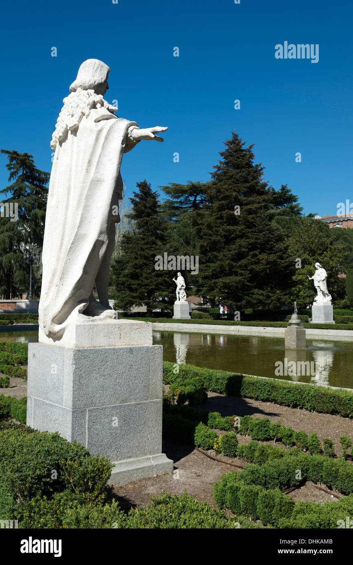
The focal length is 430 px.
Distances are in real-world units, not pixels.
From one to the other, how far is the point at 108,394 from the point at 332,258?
103 feet

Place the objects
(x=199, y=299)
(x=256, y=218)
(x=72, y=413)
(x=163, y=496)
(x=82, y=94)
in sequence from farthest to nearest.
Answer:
(x=199, y=299)
(x=256, y=218)
(x=82, y=94)
(x=72, y=413)
(x=163, y=496)

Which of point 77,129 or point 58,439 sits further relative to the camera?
point 77,129

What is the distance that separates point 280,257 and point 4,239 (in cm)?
2104

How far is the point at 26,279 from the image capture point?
34812mm

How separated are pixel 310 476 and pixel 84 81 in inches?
187

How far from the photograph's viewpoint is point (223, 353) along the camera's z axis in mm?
14523

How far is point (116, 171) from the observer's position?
4.40 metres

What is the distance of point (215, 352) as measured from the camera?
14.7 meters

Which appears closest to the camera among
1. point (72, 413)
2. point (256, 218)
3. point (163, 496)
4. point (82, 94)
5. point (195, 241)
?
point (163, 496)

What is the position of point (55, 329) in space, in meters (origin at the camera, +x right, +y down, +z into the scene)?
(-1.23, 0.48, 4.39)

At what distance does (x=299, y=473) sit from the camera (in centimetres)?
419

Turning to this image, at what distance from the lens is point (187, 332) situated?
24.3m

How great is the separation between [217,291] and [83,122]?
88.3 feet

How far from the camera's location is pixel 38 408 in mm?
4578

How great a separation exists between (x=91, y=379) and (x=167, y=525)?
1.61 meters

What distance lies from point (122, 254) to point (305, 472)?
33.1 metres

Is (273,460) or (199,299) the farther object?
(199,299)

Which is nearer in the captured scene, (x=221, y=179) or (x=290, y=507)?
(x=290, y=507)

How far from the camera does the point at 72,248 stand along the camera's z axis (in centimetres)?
434

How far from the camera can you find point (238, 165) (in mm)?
32844

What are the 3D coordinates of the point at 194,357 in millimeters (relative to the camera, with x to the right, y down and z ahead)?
(566, 2332, 13289)

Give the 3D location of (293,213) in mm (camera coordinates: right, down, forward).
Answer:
(11989, -7056, 44000)
